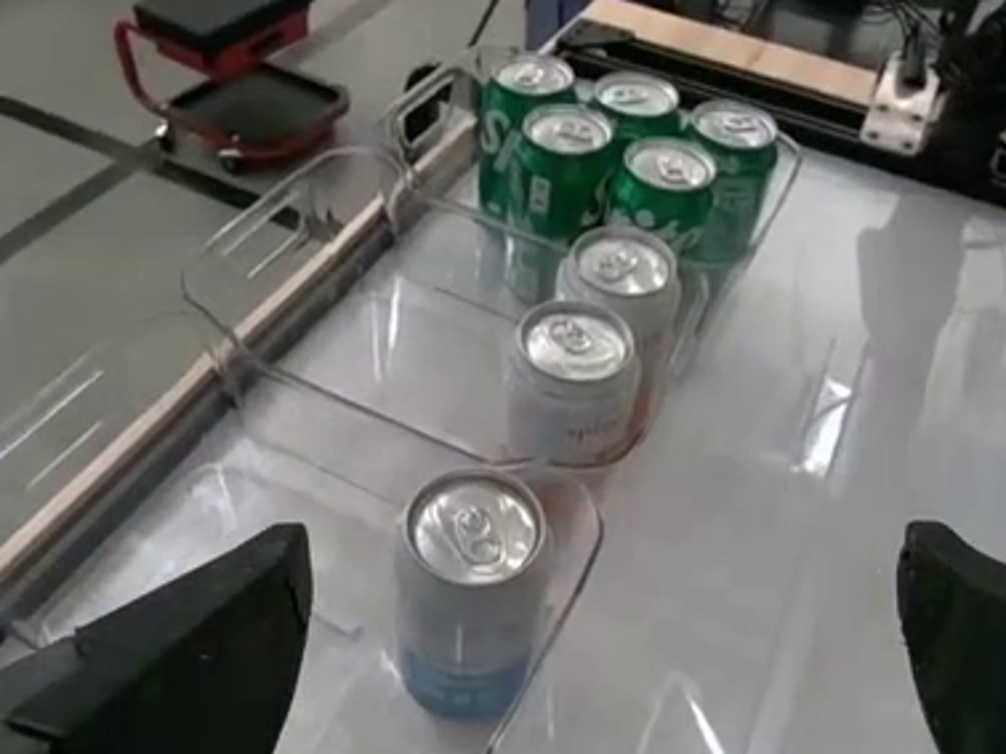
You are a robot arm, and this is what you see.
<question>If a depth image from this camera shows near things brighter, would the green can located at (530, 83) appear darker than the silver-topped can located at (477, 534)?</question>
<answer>yes</answer>
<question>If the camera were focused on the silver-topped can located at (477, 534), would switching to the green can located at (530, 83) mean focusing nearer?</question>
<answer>no</answer>
